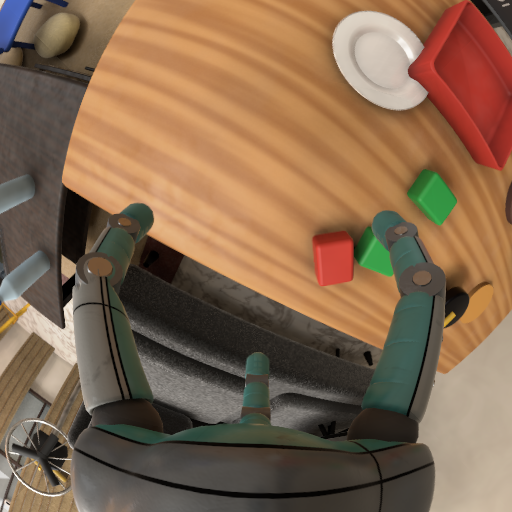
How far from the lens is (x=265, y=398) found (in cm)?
12.9

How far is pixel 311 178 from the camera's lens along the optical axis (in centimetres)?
20.9

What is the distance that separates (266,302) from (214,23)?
1.32 metres

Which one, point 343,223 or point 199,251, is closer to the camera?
point 343,223

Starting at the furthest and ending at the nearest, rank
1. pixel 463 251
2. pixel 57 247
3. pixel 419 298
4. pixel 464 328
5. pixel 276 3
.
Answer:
pixel 57 247 → pixel 464 328 → pixel 463 251 → pixel 276 3 → pixel 419 298

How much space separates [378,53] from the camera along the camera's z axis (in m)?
0.14

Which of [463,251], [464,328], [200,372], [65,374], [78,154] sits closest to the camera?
[78,154]

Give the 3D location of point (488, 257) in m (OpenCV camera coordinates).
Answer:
(0.379, 0.002, 0.237)

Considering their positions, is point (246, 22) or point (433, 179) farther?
point (433, 179)

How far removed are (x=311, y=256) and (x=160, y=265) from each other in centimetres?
116.7

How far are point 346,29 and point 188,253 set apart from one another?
0.947ft

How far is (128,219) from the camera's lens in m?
0.10

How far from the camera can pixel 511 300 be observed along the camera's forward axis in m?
0.28

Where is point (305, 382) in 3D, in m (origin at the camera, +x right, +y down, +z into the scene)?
(0.248, 0.634, 1.013)

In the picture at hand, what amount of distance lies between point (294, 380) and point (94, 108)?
3.891 feet

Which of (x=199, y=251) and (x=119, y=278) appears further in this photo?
(x=199, y=251)

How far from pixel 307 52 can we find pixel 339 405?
149.7 cm

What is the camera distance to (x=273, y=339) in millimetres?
1129

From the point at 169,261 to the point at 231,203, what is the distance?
3.630 feet

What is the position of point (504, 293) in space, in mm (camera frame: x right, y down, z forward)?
(523, 79, 273)

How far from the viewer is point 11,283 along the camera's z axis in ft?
1.40

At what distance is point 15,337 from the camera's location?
67.98 inches

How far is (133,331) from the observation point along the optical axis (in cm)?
84.8
